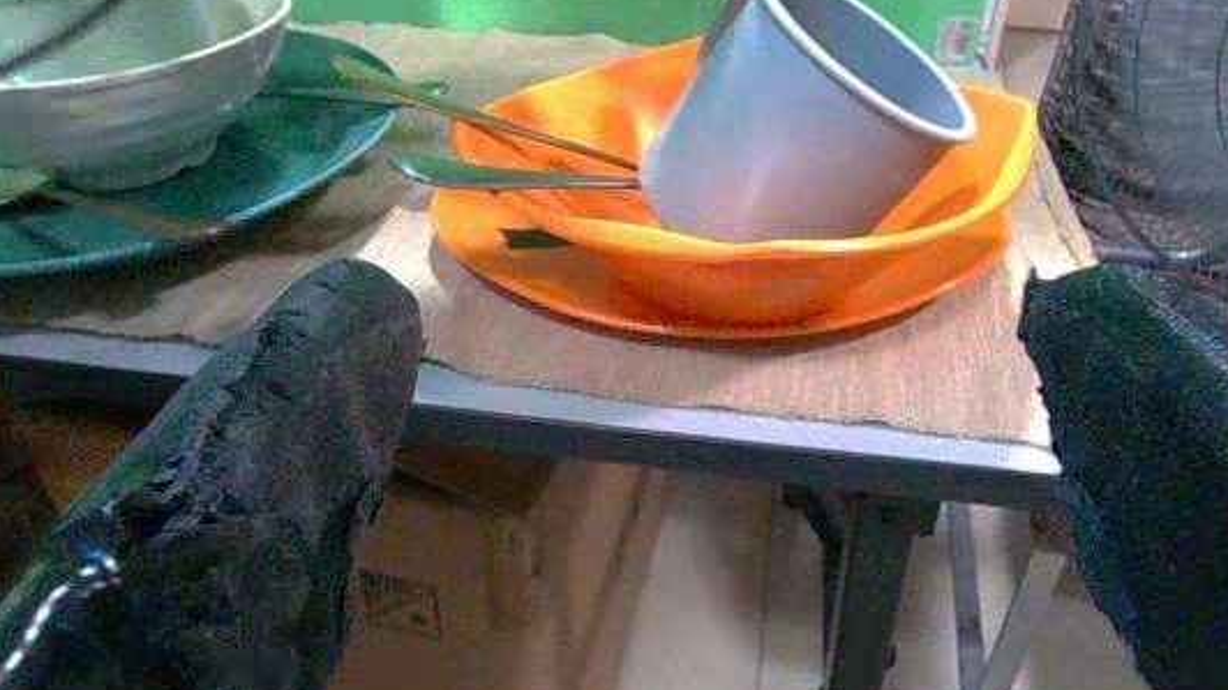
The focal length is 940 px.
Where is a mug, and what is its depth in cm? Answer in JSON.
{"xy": [811, 116], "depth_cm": 28.3}
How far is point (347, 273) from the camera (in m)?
0.09
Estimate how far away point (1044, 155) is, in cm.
46.9
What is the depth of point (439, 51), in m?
0.58
